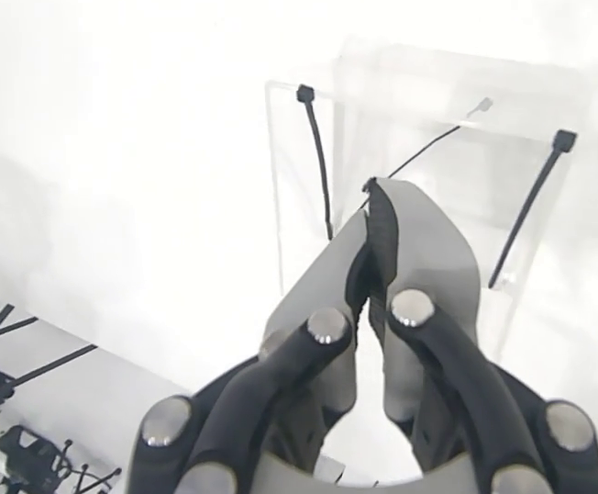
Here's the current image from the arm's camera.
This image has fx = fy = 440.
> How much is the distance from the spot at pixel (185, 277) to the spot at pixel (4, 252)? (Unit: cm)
about 22.7 cm
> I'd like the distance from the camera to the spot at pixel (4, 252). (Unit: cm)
about 42.5 cm
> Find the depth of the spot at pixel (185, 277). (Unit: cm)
about 29.6 cm
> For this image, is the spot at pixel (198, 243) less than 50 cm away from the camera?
yep
